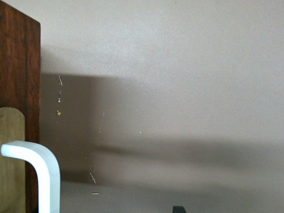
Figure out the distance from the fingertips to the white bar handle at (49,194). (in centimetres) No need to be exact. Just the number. 6
